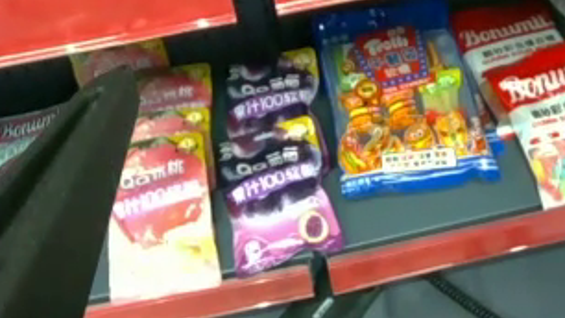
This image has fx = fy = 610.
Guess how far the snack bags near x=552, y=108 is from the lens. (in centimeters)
61.8 cm
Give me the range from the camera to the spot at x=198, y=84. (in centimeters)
72.1 cm
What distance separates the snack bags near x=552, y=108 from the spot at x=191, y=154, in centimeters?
38.8 cm
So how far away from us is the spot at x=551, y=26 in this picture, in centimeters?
67.6 cm
